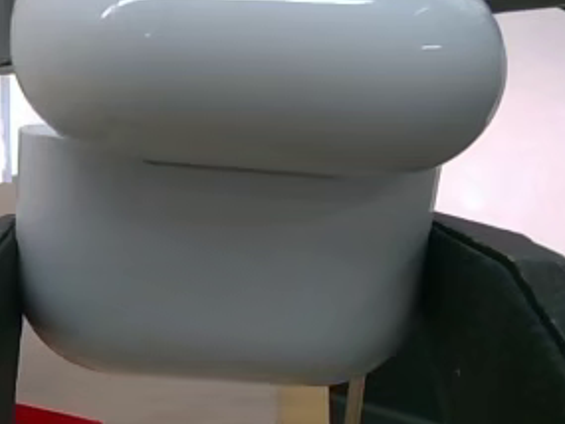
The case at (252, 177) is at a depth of 8.6 centimeters.
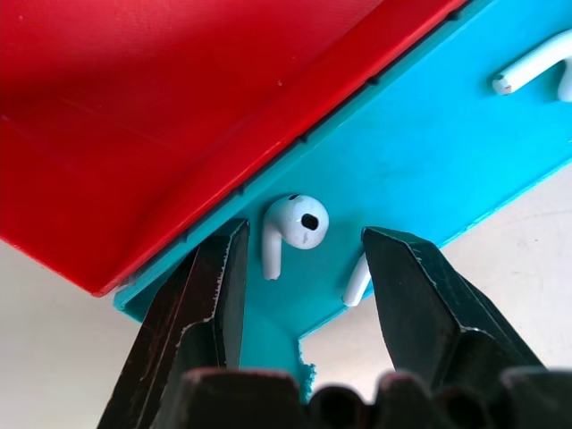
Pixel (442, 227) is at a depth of 11.3 centimeters.
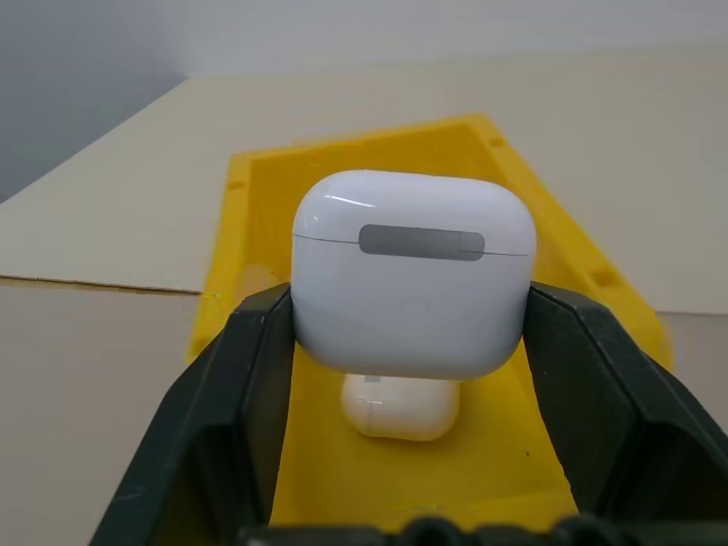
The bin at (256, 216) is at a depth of 17.5 centimeters.
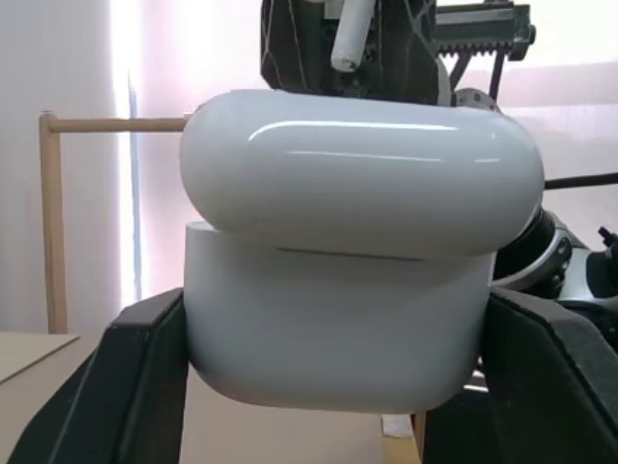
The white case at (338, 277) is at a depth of 8.9 centimeters.
